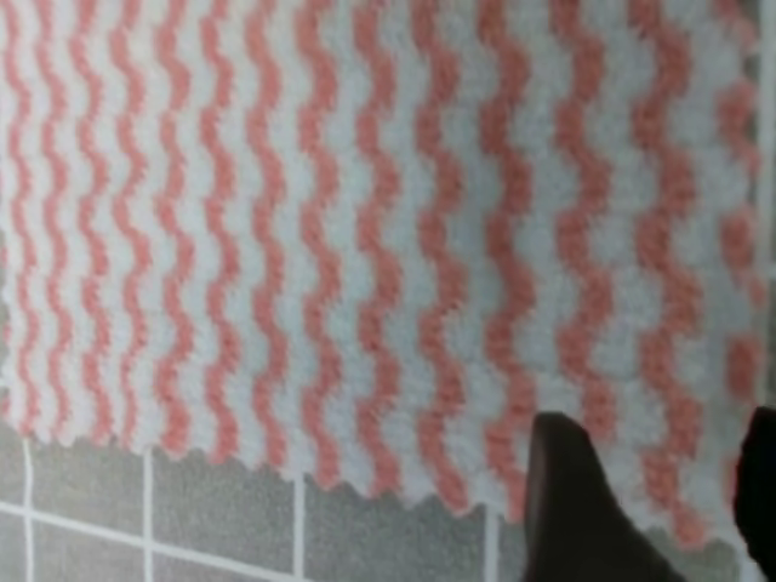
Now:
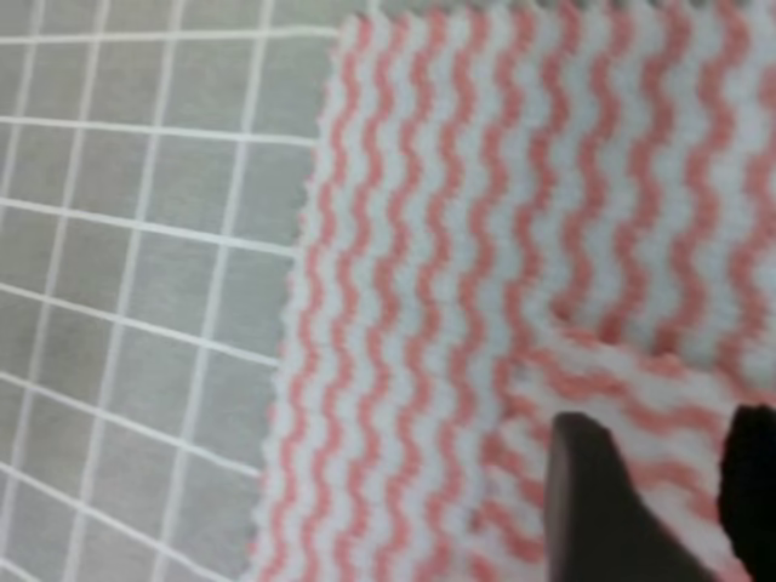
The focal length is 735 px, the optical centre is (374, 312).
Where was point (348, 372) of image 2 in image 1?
[63, 97]
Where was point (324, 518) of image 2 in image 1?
[72, 271]
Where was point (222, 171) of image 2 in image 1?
out of view
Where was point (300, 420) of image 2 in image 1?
[27, 172]
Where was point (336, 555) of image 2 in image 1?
[91, 306]
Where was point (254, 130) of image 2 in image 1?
out of view
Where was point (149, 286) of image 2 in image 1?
out of view
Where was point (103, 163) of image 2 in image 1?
out of view
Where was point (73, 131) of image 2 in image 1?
out of view
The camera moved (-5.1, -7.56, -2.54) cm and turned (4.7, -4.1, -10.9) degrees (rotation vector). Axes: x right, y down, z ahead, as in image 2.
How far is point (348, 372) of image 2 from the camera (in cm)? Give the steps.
Same point in image 1: (63, 97)
Lens distortion: small
Corrected for the turn = (63, 97) rotated by (-4.7, 4.1, 10.9) degrees = (167, 118)
Disparity in y = 118 - 372 = -254 px
Pixels from centre = 118 - 312 = -194 px
Depth = (focal length · move down - pixels from centre · move ahead) / disparity = (735 · (-7.56) - (-194) · (-2.54)) / (-254) = (-5556.6 - 492.76) / (-254) = -6049.36 / (-254) = 23.8 cm
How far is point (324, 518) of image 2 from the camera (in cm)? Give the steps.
Same point in image 1: (72, 271)
Lens distortion: small
Corrected for the turn = (72, 271) rotated by (-4.7, 4.1, 10.9) degrees = (140, 281)
Disparity in y = 281 - 518 = -237 px
Pixels from centre = 281 - 312 = -31 px
Depth = (focal length · move down - pixels from centre · move ahead) / disparity = (735 · (-7.56) - (-31) · (-2.54)) / (-237) = (-5556.6 - 78.74) / (-237) = -5635.34 / (-237) = 23.8 cm
